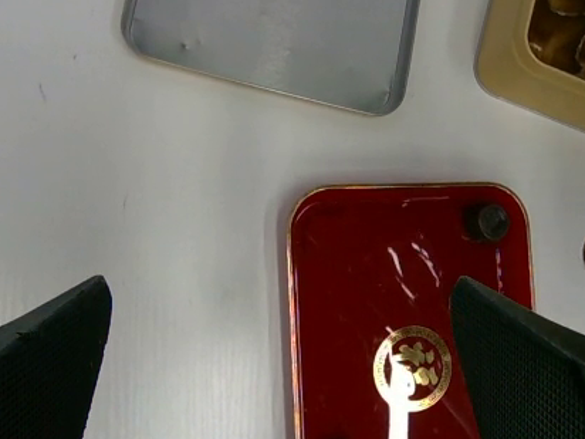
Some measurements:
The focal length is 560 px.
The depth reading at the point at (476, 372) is 13cm.
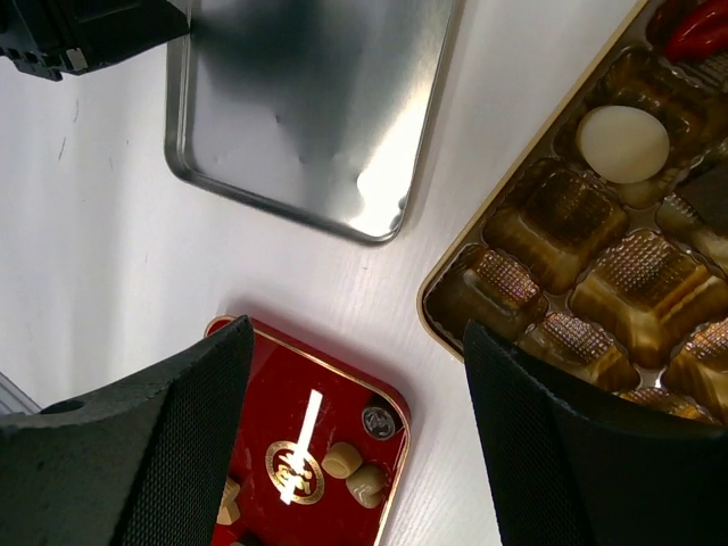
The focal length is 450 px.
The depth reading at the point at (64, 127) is 37cm.
